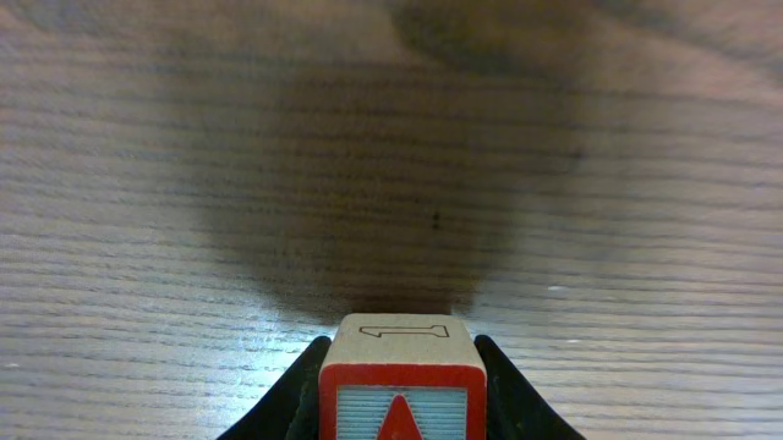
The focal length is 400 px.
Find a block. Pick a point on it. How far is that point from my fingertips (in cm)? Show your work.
Where the fingertips would meet: at (390, 361), depth ≈ 9.5 cm
Block: at (404, 373), depth ≈ 6.7 cm
Ahead = object depth − fingertip depth = 6.7 − 9.5 = -2.8 cm
Right of the fingertips ≈ 0.3 cm
Down from the fingertips ≈ -0.8 cm
Straight-line distance = √(ahead² + right² + down²) = √((-2.8)² + 0.3² + (-0.8)²) = 2.9 cm
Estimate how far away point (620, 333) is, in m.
0.11
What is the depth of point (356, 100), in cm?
9.2
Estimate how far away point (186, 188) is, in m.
0.09
